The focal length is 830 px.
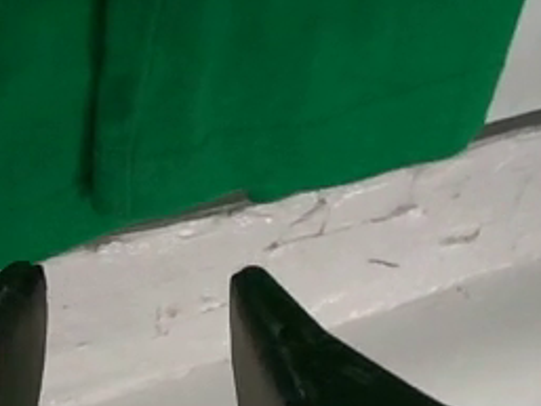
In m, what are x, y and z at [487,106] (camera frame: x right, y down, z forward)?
(0.063, -0.029, 0.251)

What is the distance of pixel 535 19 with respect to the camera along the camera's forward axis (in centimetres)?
26.5

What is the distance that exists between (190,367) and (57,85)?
0.16 m

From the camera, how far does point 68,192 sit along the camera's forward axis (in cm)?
20.0

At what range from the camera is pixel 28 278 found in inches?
5.48

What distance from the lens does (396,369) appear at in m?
0.43

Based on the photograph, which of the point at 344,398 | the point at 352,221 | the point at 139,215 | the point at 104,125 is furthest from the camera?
the point at 352,221

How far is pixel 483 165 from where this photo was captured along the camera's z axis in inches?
12.09

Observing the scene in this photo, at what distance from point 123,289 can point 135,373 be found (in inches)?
2.07

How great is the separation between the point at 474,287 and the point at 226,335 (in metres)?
0.14

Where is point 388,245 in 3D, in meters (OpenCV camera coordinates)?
(0.043, 0.016, 0.316)

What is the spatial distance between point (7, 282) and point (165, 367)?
186 millimetres

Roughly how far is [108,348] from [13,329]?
0.16 meters

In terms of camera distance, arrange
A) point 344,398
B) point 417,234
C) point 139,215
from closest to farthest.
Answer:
point 344,398, point 139,215, point 417,234

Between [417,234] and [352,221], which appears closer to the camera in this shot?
[352,221]

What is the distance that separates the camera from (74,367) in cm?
28.1

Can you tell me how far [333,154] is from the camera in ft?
0.75

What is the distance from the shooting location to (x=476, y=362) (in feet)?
1.54

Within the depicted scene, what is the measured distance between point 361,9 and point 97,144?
2.87 inches

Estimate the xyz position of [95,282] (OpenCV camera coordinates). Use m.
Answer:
(-0.054, 0.025, 0.252)

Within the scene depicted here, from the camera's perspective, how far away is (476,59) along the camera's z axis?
0.24 m
